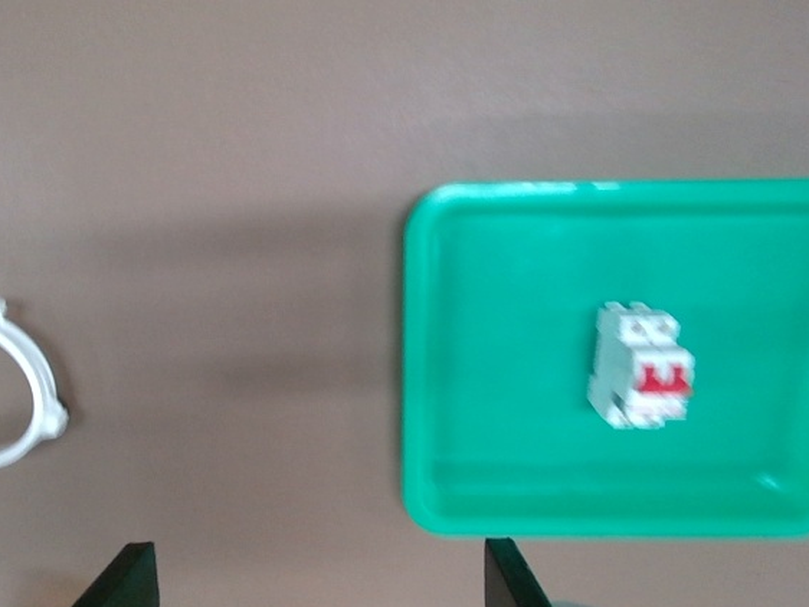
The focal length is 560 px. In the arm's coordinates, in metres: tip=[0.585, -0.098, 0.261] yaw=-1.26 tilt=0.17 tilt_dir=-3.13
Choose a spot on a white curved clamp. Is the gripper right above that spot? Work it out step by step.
White curved clamp: pixel (48, 417)
Spot straight below the gripper: (356, 331)
Error right in the picture ~ -0.238 m
Error up in the picture ~ -0.063 m
Picture right, in the arm's axes = (cos(yaw), sin(yaw)) = (cos(-1.26), sin(-1.26)) = (0.306, -0.952)
Picture up, in the arm's axes = (-sin(yaw), cos(yaw)) = (0.952, 0.306)
Move = error right * picture right + error up * picture up = -0.238 * (0.306, -0.952) + (-0.063) * (0.952, 0.306) = (-0.133, 0.207) m
Goal = tip + move = (0.585, -0.098) + (-0.133, 0.207) = (0.452, 0.109) m
Distance to move = sqrt((-0.133)**2 + 0.207**2) = 0.246 m
Lined up (within 0.02 m)? 0.246 >= 0.02, so no
